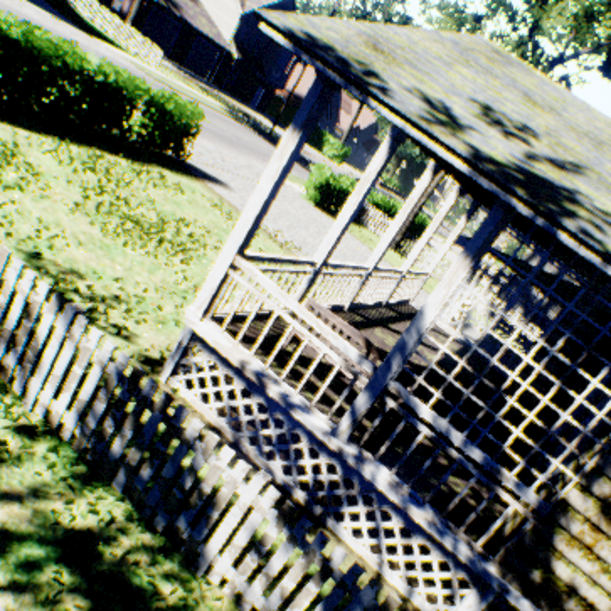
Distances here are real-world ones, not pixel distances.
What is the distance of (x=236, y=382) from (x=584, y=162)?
5.26 metres

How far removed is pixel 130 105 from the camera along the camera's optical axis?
16971 mm

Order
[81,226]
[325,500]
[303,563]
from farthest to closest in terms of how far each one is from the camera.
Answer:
[81,226]
[325,500]
[303,563]

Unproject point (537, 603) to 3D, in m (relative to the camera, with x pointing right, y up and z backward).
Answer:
(2.60, -3.35, -5.39)

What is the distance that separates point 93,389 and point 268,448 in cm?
242

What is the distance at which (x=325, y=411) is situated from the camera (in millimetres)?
7124

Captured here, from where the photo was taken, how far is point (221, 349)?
706 centimetres

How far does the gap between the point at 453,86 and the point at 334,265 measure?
379 centimetres

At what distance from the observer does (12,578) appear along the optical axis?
13.9ft

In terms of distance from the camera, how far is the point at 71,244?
993cm

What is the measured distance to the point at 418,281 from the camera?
1575 centimetres

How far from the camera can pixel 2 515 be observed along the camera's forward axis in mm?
4696

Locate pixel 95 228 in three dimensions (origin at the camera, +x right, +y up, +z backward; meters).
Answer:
(-3.88, 1.37, -11.10)

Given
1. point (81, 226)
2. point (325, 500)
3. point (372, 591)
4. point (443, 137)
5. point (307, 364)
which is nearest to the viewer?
point (372, 591)

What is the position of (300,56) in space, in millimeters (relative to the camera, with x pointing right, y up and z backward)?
(0, 2506, -5976)

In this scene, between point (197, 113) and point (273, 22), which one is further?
point (197, 113)

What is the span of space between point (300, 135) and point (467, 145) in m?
2.05

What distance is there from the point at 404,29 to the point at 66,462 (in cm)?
727

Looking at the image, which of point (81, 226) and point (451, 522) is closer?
point (451, 522)

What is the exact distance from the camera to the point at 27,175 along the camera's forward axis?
11.6 metres

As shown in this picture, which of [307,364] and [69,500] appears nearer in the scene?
[69,500]

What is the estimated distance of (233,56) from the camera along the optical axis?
58.0 meters

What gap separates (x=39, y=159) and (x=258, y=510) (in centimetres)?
1064
